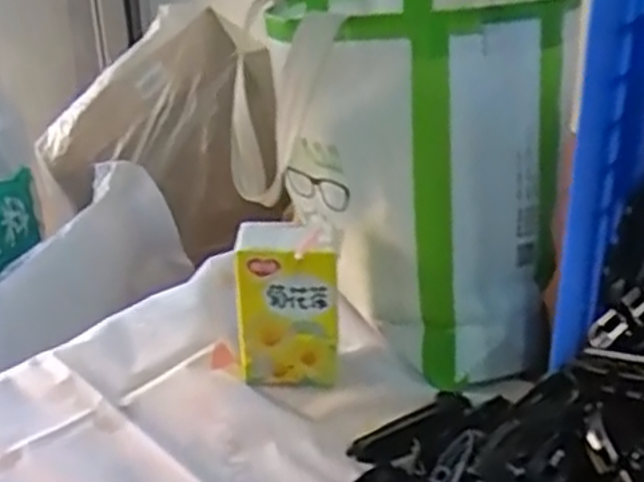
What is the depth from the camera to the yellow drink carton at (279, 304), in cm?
57.1
